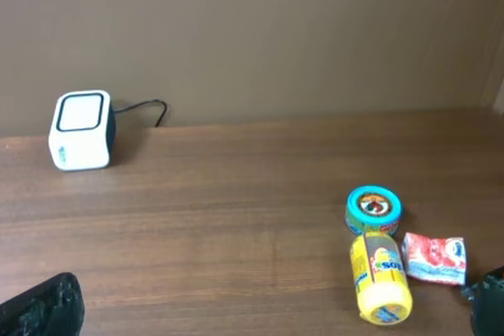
To grasp the yellow container at pixel 378,275, what opening width is needed? Tell me briefly.
Around 5 cm across.
Could you tell me how long the yellow container at pixel 378,275 is in the real world? Tell me briefly.
Roughly 10 cm at its longest.
Find the depth of the teal-lidded can at pixel 373,212. Tell me briefly.
About 54 cm from the camera.
